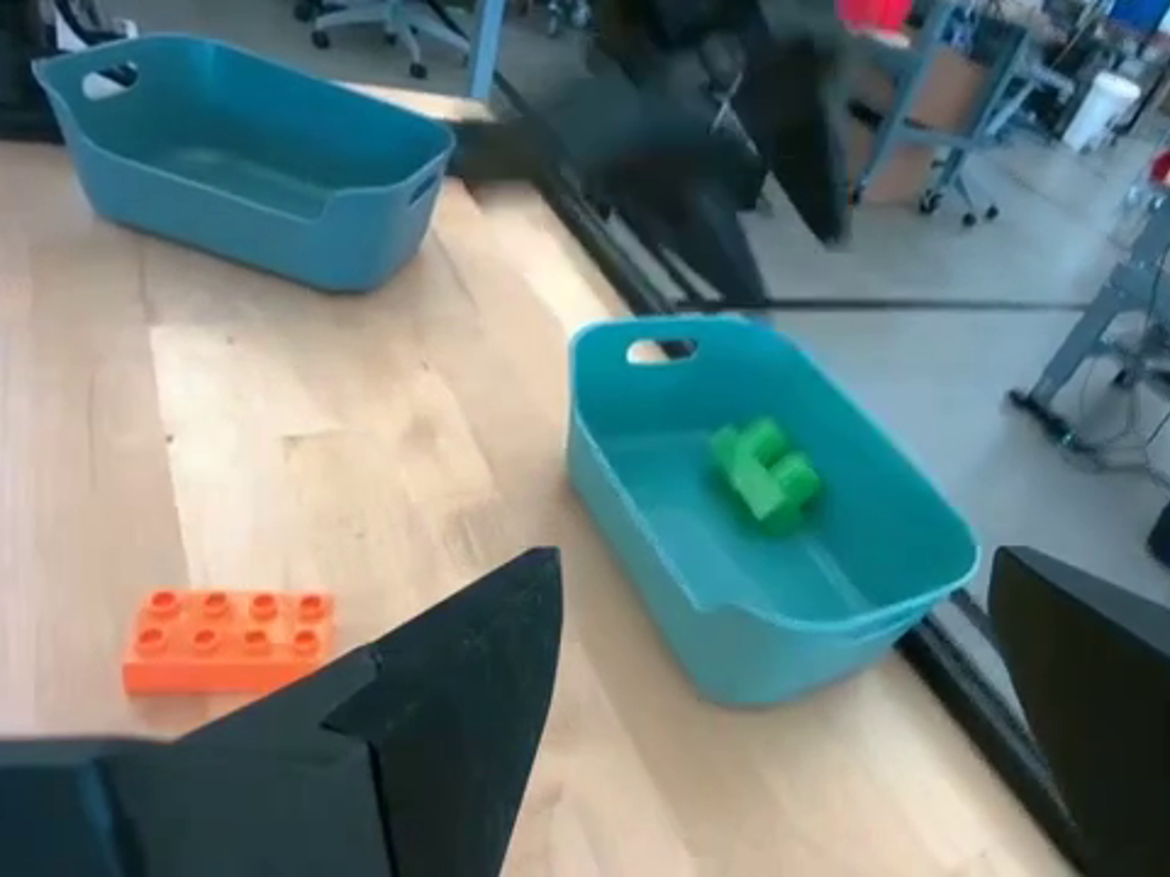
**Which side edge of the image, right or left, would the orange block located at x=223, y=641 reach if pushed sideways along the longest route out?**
right

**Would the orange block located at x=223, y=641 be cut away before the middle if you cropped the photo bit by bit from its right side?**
no

